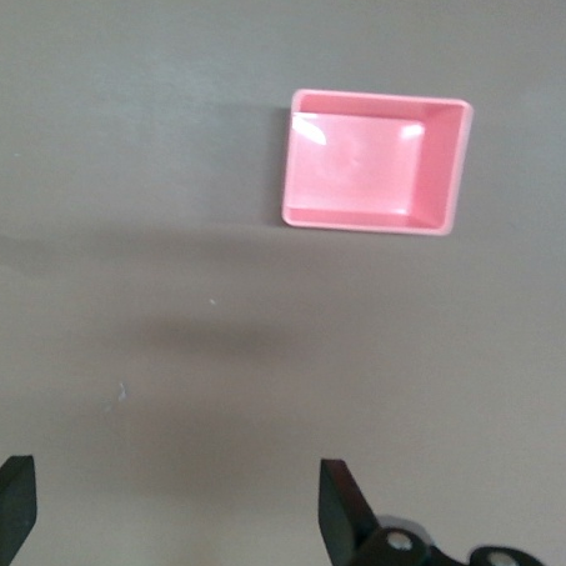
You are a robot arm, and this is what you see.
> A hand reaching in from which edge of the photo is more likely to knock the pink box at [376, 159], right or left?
Right
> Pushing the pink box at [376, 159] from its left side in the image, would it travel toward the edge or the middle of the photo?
The edge
